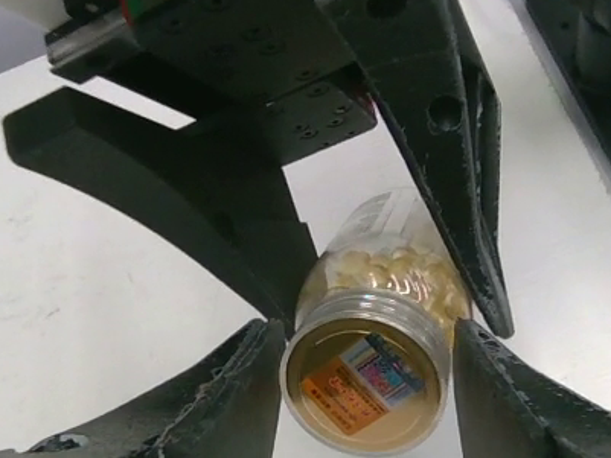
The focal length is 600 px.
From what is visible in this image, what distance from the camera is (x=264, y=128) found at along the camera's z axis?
0.592ft

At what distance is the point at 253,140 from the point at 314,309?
6.4cm

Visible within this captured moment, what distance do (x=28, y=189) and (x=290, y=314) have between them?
1.458 ft

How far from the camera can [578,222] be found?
14.53 inches

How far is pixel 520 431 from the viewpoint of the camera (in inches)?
3.21

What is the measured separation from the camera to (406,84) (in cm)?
12.8

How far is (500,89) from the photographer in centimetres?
43.4

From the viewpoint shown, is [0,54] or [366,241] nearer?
[366,241]

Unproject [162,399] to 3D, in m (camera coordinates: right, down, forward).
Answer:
(-0.022, 0.027, 0.095)

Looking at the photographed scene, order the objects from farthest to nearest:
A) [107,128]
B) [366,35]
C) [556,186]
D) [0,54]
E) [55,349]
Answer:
1. [0,54]
2. [55,349]
3. [556,186]
4. [107,128]
5. [366,35]

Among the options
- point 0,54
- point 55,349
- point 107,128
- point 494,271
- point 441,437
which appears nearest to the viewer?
point 107,128

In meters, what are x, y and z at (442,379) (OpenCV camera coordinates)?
(0.031, 0.034, 0.132)

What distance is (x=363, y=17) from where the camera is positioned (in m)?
0.112

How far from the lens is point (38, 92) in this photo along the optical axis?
1.988 feet

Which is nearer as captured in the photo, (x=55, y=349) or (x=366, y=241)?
(x=366, y=241)

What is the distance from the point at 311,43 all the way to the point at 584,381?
276 millimetres

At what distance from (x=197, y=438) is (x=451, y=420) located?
290 mm

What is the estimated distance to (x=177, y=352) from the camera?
16.78 inches

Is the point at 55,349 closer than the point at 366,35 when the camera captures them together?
No

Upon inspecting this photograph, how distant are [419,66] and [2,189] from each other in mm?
526

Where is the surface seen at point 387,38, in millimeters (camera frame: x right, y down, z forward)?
(16, -37, 118)

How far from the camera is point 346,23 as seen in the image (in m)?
0.113

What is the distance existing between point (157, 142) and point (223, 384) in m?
0.074
